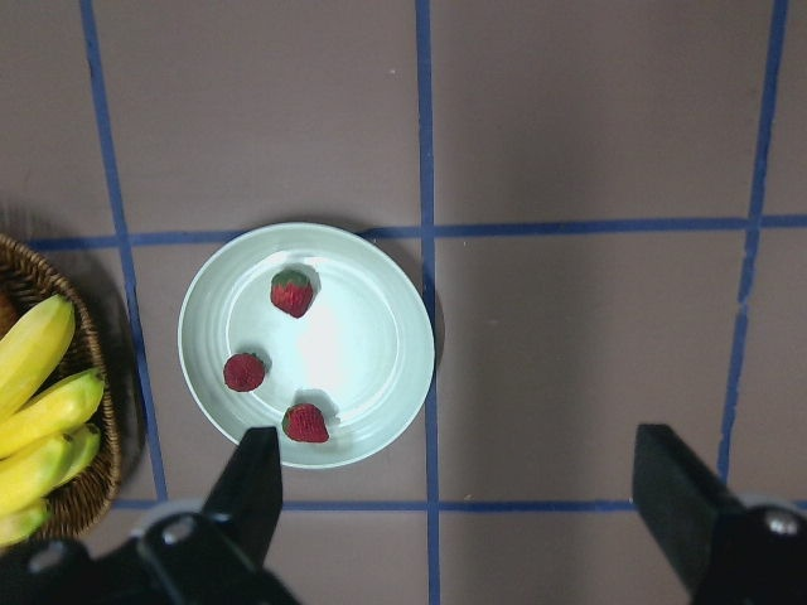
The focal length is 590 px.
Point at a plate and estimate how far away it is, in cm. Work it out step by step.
Position in the image: (354, 358)
Edge pixels: (189, 290), (424, 396)
Span in pixels = sqrt((424 - 189)**2 + (396 - 290)**2) = 258 px
Actual span ~ 19.4 cm
Distance from the camera = focal length * actual span / span in pixels = 590 * 19.4 / 258 = 44.4 cm
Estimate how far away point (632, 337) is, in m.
0.456
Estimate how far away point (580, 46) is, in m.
0.404
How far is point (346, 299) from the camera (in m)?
0.454
